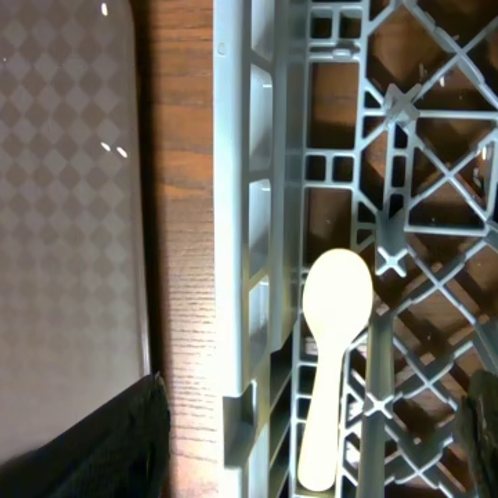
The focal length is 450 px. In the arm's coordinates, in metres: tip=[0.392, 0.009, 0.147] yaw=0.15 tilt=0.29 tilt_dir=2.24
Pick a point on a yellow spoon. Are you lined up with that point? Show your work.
Yellow spoon: pixel (338, 292)
Spot straight below the gripper: (345, 278)
Offset right in the image: about -0.003 m
Offset up in the image: about -0.007 m
Image right, in the arm's axes = (cos(yaw), sin(yaw)) = (cos(0.15), sin(0.15)) = (0.989, 0.149)
Image up, in the arm's axes = (-sin(yaw), cos(yaw)) = (-0.149, 0.989)
Move = offset right * image right + offset up * image up = -0.003 * (0.989, 0.149) + (-0.007) * (-0.149, 0.989) = (-0.002, -0.007) m
Goal = tip + move = (0.392, 0.009) + (-0.002, -0.007) = (0.390, 0.002) m
Length of the move = sqrt((-0.002)^2 + (-0.007)^2) = 0.007 m
Lined up (within 0.02 m)? 0.007 < 0.02, so yes
